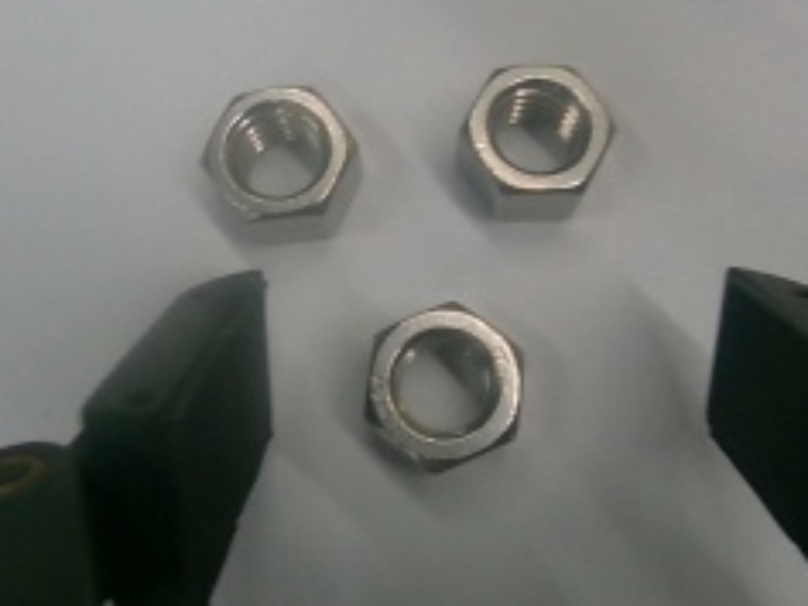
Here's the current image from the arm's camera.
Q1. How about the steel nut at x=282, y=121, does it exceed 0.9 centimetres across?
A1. Yes

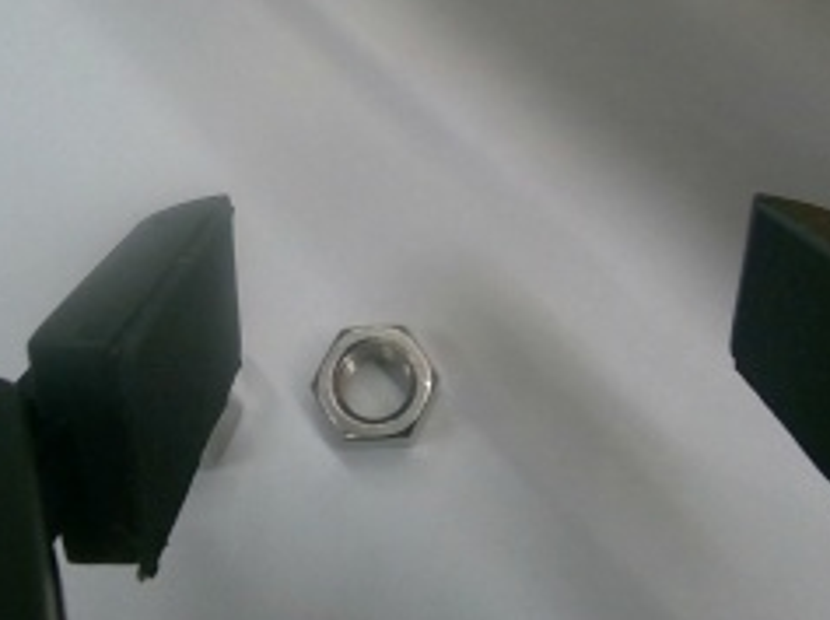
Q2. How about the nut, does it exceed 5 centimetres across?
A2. No

